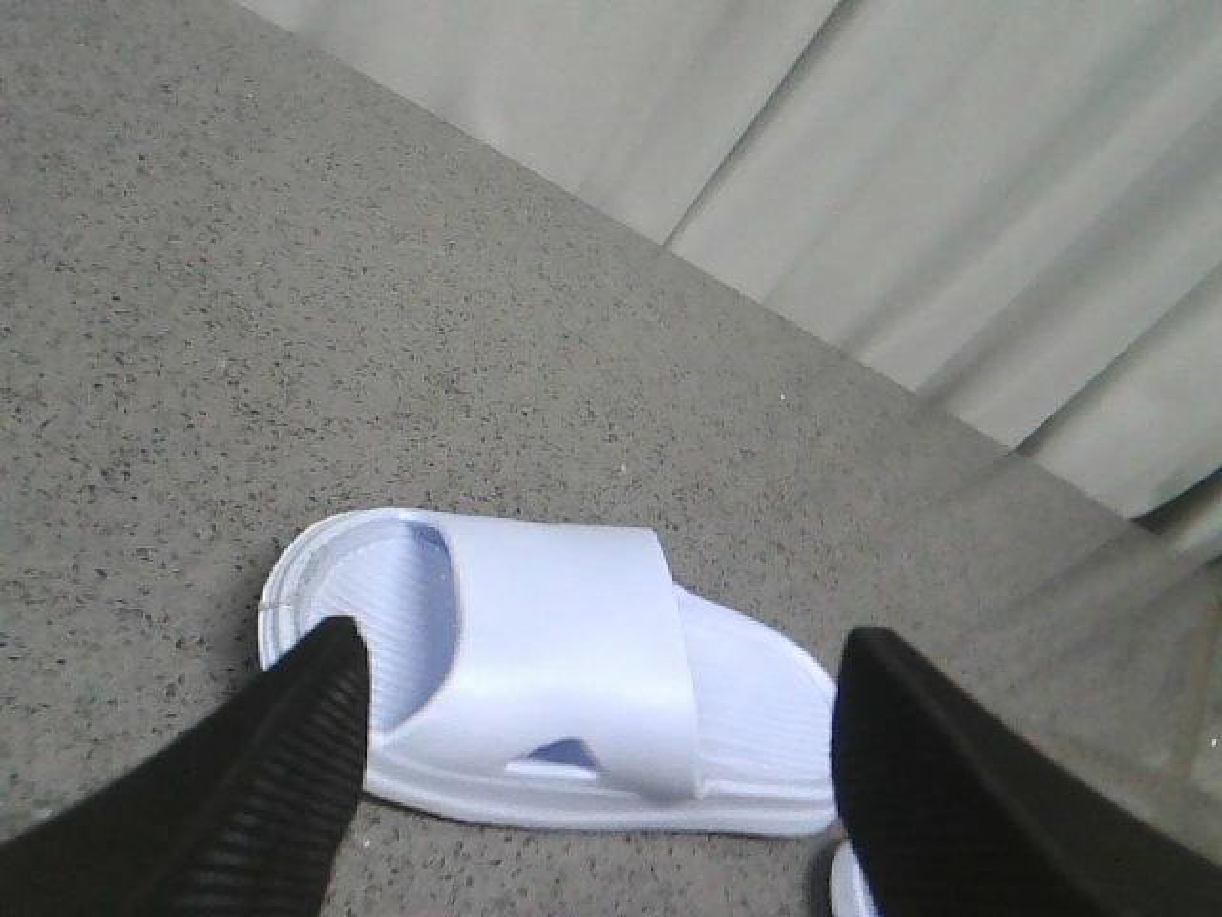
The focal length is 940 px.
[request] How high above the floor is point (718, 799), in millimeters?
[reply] Around 23 mm
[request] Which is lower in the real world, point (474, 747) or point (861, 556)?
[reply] Point (861, 556)
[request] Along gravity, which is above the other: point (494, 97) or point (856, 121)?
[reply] Point (856, 121)
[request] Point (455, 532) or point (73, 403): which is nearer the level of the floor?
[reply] Point (73, 403)
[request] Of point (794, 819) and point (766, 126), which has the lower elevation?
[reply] Point (794, 819)
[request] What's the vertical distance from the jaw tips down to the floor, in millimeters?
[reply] Around 167 mm
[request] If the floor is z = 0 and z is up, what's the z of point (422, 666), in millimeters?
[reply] Around 24 mm
